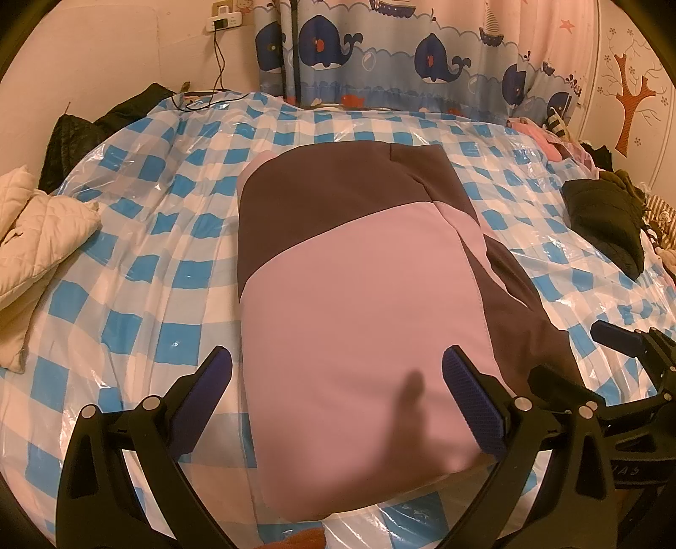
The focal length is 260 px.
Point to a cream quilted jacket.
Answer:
(38, 228)

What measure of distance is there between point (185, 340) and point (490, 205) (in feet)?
2.082

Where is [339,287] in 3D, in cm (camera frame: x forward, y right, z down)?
(16.7, 0.2, 0.8)

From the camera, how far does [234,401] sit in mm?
229

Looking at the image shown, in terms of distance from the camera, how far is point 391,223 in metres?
0.189

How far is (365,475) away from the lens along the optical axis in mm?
110

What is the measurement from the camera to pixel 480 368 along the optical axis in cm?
13.9

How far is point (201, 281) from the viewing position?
0.335m

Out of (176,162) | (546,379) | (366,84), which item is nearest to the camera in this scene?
(546,379)

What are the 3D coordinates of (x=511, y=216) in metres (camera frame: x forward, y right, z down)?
(0.482, 0.399, -0.133)

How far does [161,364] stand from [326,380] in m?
0.224

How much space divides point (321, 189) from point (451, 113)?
110.4cm

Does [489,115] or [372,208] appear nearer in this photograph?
[372,208]

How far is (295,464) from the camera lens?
121mm

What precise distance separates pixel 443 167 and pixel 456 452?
0.844ft

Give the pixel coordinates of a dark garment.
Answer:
(604,219)

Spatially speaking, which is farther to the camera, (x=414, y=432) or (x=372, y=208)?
(x=372, y=208)

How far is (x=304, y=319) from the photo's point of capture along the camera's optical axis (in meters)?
0.162

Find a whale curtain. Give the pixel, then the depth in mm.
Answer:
[380,55], 710 mm

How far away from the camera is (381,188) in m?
0.212
